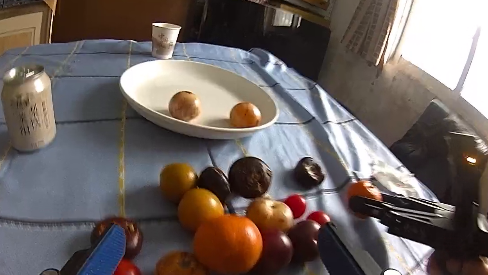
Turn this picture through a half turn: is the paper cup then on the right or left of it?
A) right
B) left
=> A)
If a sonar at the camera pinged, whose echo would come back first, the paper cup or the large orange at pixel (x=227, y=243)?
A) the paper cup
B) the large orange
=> B)
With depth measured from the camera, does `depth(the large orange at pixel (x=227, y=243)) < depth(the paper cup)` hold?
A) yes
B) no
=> A)
